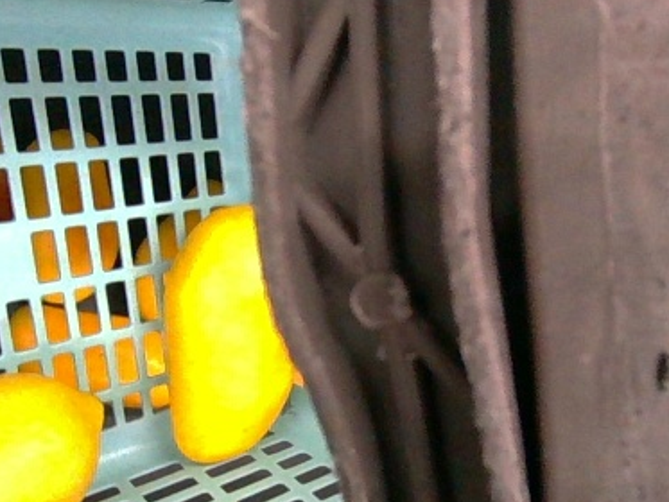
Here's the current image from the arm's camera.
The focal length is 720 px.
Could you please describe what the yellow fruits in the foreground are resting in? They are resting in a plastic basket with slotted sides and a slotted bottom.
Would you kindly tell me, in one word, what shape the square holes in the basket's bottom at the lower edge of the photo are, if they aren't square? Elongated
Is the mango @ x=226, y=334 at less than 200 mm from the camera? Write 1 for yes and 0 for no. 0
distance camera pixel x=221, y=289
(Unit: mm) Roughly 310 mm
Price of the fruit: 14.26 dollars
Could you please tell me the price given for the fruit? The price given for the fruit is 14.26 dollars.
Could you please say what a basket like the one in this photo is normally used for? Holding and carrying items
Estimate depth: pixel x=165, y=226. (Unit: mm) Roughly 340 mm
